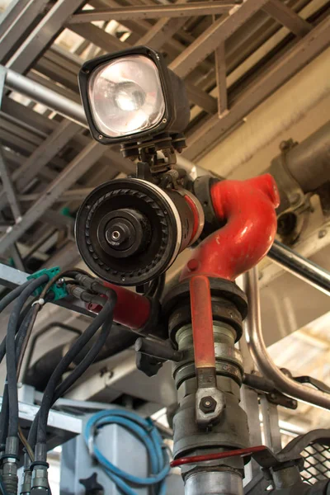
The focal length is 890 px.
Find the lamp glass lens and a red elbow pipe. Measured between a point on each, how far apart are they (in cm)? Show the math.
Lamp glass lens: at (126, 96), depth ≈ 166.6 cm
Red elbow pipe: at (238, 228), depth ≈ 171.0 cm
Gap in the image plane ≈ 32.7 cm
Depth gap = 171.0 - 166.6 = 4.4 cm
Straight-line distance = √(gap in the image plane² + depth gap²) = √(32.7² + 4.4²) = 33.0 cm
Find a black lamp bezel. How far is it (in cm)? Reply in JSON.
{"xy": [165, 87], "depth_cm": 162.3}
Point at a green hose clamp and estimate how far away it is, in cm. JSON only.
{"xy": [54, 287], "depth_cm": 165.9}
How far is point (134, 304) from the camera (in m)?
1.658
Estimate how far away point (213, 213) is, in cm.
175.9
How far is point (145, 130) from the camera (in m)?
1.649
